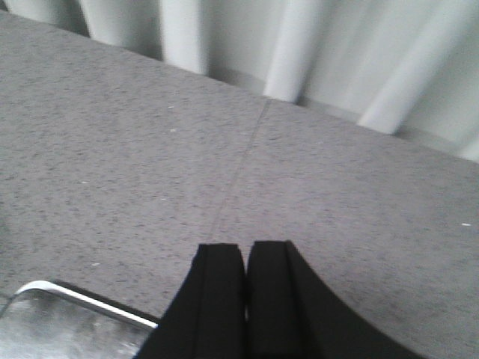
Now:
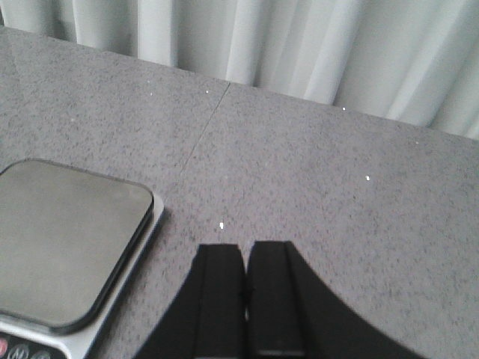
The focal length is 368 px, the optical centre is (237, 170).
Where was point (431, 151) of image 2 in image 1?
out of view
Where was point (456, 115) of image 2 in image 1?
out of view
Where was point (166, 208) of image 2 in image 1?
hidden
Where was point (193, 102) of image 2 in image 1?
[223, 139]
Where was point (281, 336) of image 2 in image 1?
on the gripper
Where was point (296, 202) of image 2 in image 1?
hidden
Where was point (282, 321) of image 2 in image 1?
on the gripper
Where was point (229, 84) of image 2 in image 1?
[270, 101]
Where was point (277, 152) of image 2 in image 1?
[314, 224]
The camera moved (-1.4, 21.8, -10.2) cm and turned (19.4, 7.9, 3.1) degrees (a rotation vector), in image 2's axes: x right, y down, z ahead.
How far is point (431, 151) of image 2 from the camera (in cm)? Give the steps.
In image 1: out of view, so can't triangulate
Depth by eye ≈ 54.7 cm
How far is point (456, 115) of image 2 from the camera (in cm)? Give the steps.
In image 1: out of view, so can't triangulate
Depth by eye ≈ 59.9 cm
